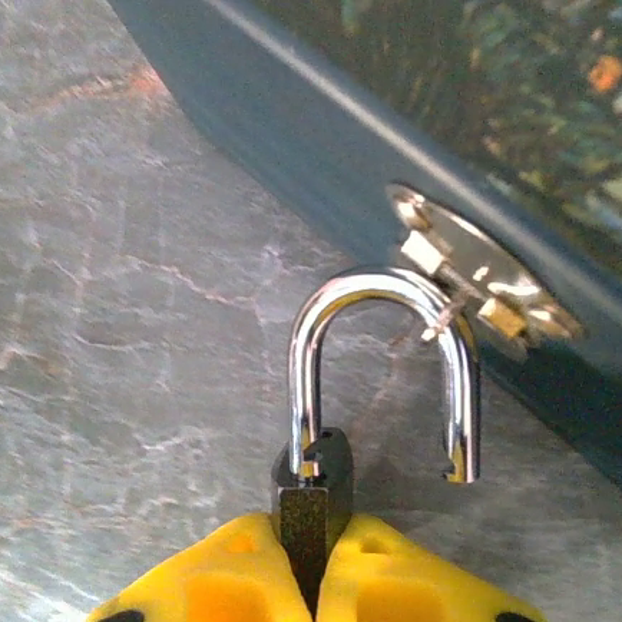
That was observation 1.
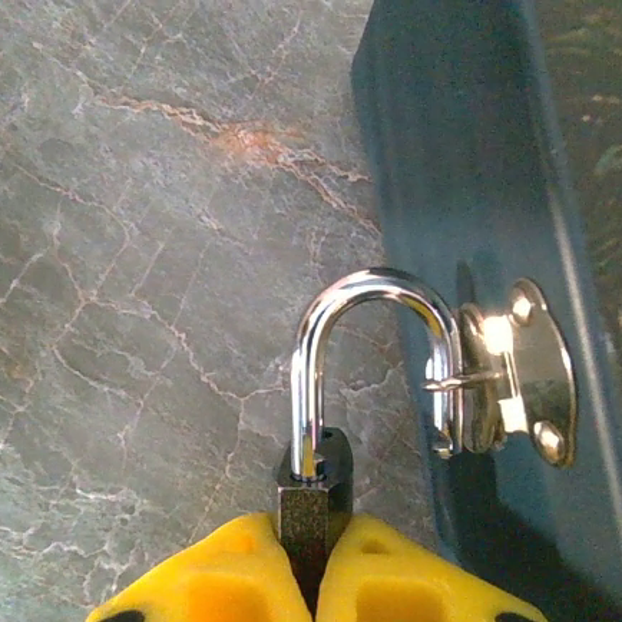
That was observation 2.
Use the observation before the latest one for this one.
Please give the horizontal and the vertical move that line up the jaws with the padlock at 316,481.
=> 1 mm to the left and 17 mm up.
